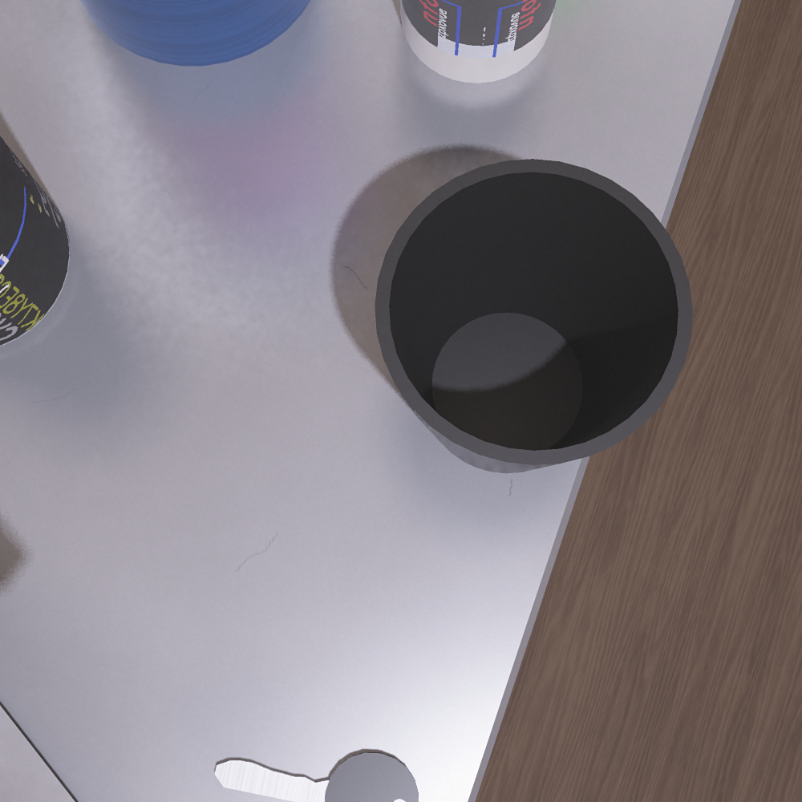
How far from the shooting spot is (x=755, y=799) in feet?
3.22

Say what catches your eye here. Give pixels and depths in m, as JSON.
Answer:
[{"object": "cup", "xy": [532, 313], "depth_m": 0.336}]

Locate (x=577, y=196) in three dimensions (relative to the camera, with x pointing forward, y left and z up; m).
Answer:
(0.273, -0.039, 0.045)

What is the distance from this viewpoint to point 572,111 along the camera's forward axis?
354 millimetres

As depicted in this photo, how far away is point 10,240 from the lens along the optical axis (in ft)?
0.98

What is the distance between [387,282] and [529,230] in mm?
47

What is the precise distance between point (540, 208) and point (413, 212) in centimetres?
3.3

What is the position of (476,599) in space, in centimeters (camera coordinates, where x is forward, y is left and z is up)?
(32.7, -2.0, -5.2)

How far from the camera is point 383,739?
320 millimetres

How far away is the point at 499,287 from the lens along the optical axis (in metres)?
0.32

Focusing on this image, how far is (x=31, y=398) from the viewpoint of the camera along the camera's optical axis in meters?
0.34

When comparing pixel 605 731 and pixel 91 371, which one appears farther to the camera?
pixel 605 731

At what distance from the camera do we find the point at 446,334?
0.33 meters

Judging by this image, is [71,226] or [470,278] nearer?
[470,278]

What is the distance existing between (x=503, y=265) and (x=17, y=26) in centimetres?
16.5

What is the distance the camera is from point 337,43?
35.9 centimetres

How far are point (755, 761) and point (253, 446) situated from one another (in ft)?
2.55
